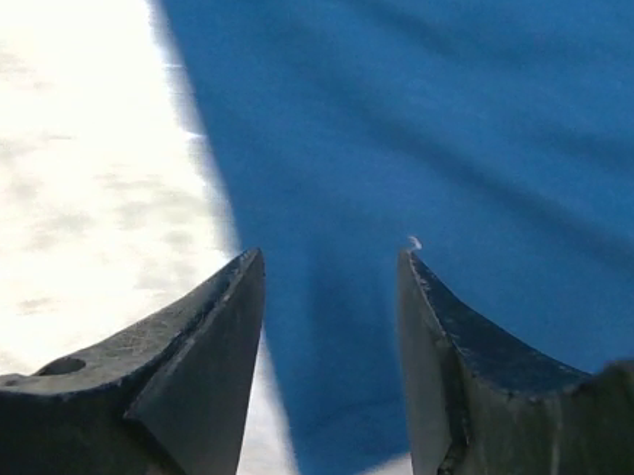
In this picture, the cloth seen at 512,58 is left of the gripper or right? Right
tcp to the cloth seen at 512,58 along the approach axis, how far ~2.9 inches
